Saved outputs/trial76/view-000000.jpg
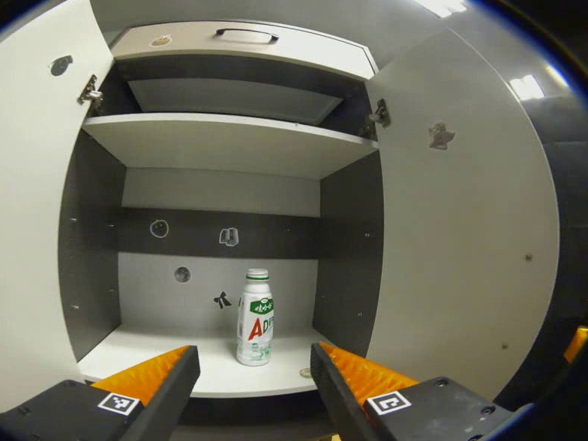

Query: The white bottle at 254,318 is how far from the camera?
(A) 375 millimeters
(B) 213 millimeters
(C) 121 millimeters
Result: A
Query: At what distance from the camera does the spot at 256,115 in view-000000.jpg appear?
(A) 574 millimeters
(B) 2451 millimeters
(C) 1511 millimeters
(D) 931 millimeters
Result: A
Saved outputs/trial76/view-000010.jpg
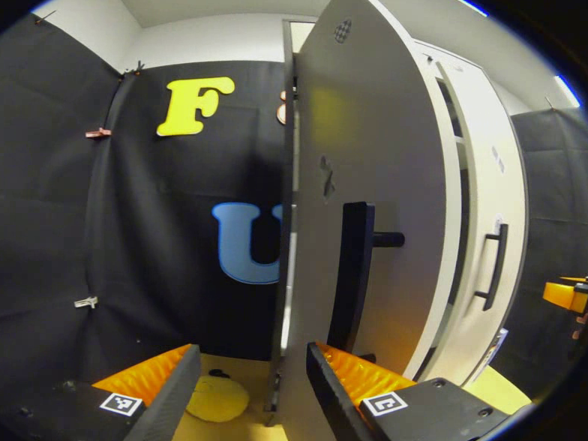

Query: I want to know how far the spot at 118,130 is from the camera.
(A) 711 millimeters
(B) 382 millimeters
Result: A
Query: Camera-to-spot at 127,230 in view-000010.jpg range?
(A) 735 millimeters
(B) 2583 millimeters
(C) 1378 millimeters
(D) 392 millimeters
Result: A
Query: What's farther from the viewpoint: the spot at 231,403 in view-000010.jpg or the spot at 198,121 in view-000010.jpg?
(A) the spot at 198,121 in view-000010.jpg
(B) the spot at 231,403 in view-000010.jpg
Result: A
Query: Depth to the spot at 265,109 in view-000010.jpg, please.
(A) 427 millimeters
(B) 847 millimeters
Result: B
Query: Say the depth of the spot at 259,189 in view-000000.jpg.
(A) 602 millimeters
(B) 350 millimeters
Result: A
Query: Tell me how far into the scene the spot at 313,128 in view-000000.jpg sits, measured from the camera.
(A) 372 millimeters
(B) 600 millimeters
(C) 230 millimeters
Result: A
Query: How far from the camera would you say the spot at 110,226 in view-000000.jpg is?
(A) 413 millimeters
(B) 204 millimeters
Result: A
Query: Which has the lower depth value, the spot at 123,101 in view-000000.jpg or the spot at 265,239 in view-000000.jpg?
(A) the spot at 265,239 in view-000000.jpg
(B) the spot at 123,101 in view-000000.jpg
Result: B
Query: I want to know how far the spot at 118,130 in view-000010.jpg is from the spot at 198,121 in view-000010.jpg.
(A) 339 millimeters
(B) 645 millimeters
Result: A
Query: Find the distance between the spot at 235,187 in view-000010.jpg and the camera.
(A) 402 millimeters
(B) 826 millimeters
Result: B
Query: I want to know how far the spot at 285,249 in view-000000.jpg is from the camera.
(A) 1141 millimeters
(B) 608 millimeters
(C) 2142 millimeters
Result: B
